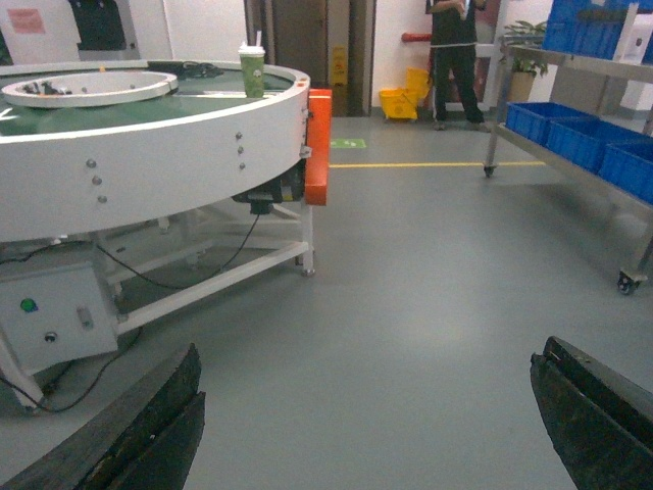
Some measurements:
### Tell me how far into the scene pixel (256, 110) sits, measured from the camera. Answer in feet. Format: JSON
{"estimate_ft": 4.0}

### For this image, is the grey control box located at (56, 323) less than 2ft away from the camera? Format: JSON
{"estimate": false}

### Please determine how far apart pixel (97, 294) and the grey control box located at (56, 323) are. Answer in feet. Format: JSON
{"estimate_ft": 0.4}

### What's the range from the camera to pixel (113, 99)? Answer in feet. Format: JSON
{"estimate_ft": 4.7}

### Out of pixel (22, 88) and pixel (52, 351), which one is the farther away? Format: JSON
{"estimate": "pixel (22, 88)"}

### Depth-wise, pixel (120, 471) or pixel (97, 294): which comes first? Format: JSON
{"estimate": "pixel (120, 471)"}

